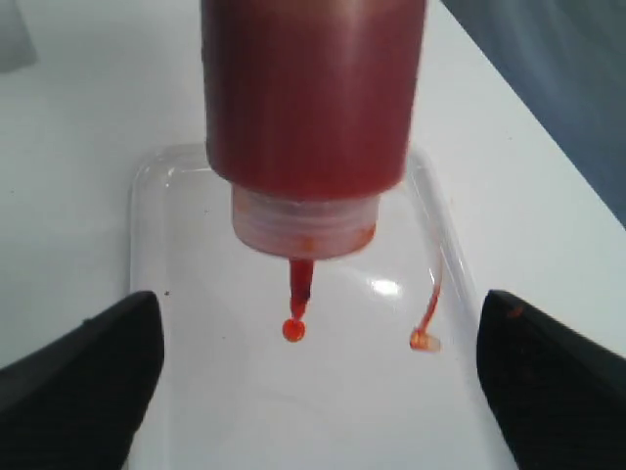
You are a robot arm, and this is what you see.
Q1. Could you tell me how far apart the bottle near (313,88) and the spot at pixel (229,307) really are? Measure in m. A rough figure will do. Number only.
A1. 0.19

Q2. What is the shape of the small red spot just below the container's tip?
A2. Round, like a dot

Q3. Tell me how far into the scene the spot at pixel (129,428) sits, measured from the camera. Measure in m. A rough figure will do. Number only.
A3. 0.10

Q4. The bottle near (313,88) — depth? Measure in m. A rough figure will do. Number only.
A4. 0.12

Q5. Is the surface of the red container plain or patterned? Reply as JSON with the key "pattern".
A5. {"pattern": "plain"}

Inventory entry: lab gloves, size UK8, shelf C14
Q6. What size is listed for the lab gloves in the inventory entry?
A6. The lab gloves are listed as size UK8.

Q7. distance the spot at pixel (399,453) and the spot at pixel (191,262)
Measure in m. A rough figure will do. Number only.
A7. 0.16

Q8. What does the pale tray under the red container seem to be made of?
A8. It seems to be made of plastic.

